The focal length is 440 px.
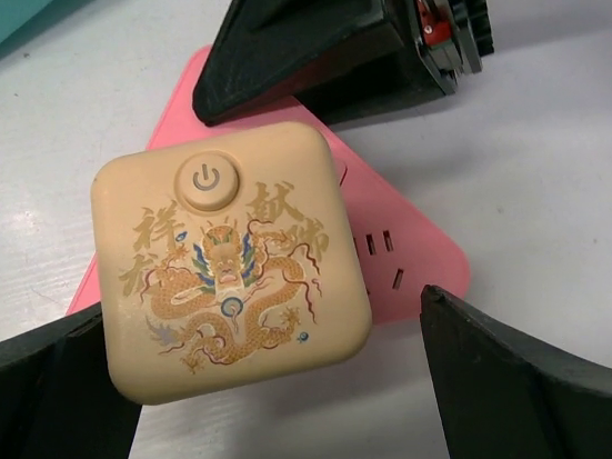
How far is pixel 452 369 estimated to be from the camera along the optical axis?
0.114 meters

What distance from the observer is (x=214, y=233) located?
3.68 inches

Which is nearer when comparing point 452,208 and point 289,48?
point 289,48

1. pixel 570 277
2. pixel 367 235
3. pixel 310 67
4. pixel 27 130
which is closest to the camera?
pixel 310 67

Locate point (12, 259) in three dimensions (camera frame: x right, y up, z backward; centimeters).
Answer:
(-13.0, -1.3, -19.2)

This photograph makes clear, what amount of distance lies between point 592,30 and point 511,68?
2.08 inches

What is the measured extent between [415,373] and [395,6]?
136 millimetres

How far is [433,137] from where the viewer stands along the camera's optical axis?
21.0cm

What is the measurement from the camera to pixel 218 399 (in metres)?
0.175

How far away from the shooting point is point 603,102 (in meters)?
0.217

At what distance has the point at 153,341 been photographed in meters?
0.088

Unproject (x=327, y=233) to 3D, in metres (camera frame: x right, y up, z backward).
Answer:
(0.005, -0.001, -0.094)

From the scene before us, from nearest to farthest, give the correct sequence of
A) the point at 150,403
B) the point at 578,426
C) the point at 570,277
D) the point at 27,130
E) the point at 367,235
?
the point at 578,426 → the point at 150,403 → the point at 367,235 → the point at 570,277 → the point at 27,130

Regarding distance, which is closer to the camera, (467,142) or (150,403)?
(150,403)

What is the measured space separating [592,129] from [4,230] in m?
0.282

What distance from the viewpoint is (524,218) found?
198 mm

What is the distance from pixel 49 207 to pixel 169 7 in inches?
4.78

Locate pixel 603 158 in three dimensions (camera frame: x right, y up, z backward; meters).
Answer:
(0.144, 0.034, -0.208)

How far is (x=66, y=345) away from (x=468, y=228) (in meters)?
0.165

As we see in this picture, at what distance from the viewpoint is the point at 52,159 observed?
206 millimetres

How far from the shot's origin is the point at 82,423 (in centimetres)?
9.4

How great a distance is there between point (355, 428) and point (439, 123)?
145 mm

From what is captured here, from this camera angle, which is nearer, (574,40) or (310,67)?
(310,67)
